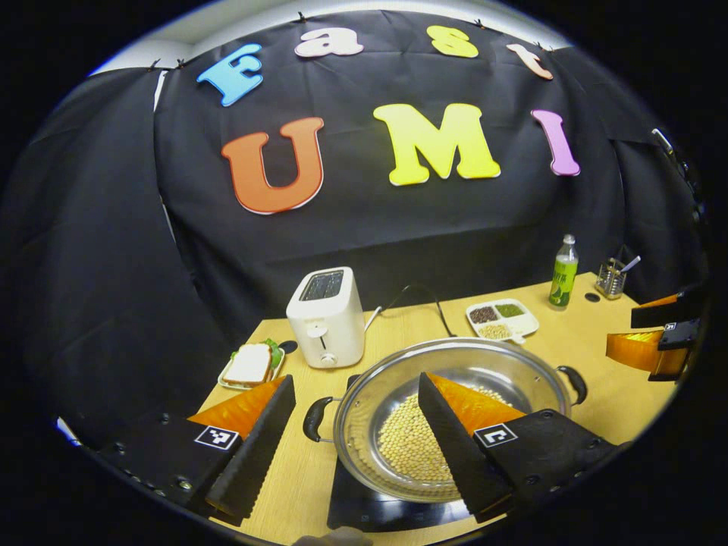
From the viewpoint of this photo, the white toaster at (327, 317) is 0.416 m away.
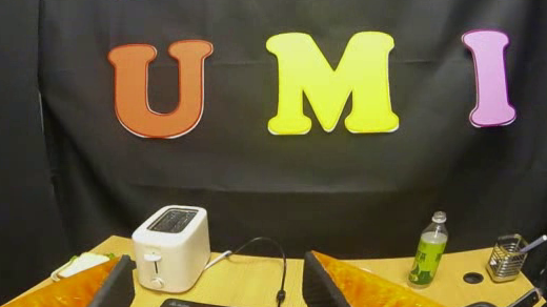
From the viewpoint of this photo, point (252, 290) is 0.707 m away.
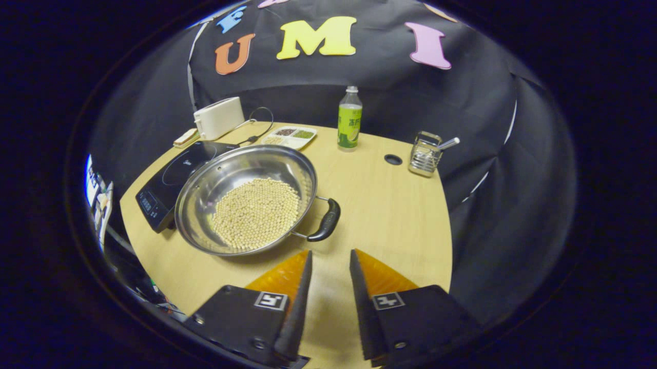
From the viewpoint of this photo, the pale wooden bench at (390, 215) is 0.304 m away.
